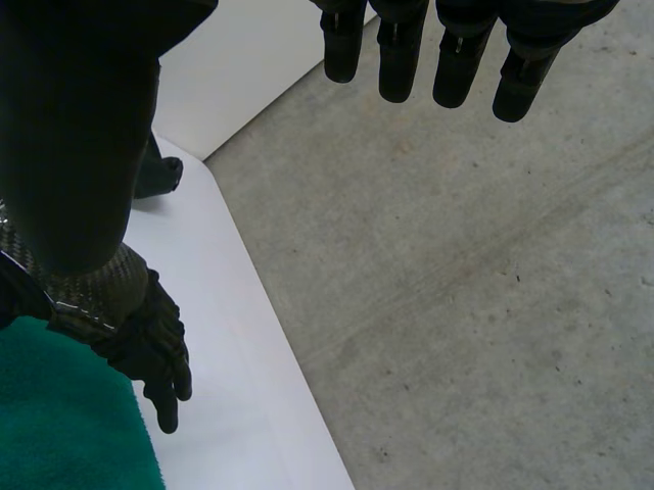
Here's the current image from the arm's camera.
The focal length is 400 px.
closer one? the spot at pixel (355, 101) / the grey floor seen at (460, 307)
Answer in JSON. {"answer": "grey floor seen at (460, 307)"}
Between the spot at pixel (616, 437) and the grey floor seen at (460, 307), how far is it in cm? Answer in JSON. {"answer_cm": 26.7}
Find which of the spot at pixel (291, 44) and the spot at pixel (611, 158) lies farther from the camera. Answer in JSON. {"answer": "spot at pixel (291, 44)"}
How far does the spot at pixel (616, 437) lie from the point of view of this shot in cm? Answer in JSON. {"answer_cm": 55.3}
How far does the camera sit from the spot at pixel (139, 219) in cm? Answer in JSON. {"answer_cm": 56.8}
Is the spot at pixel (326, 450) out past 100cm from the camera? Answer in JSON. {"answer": false}
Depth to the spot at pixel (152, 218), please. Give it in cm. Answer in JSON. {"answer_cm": 59.4}
